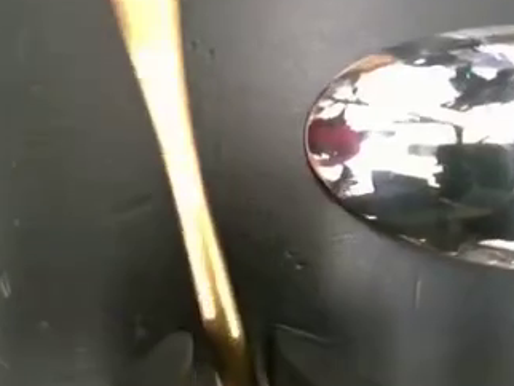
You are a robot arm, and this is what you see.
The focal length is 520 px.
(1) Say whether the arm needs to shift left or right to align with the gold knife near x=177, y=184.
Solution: Left
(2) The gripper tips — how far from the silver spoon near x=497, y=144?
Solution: 6 centimetres
